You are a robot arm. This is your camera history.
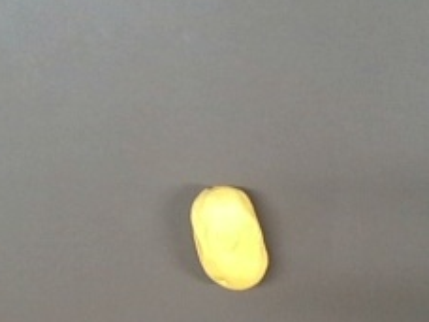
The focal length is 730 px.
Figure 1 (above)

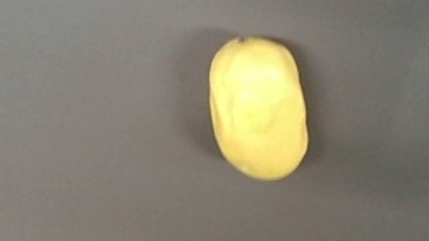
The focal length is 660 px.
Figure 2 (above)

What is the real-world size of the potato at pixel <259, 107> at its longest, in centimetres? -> 8.4
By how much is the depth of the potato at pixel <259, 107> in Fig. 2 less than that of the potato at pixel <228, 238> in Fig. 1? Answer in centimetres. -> 22.1
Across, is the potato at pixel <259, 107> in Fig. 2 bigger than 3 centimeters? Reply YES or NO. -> YES
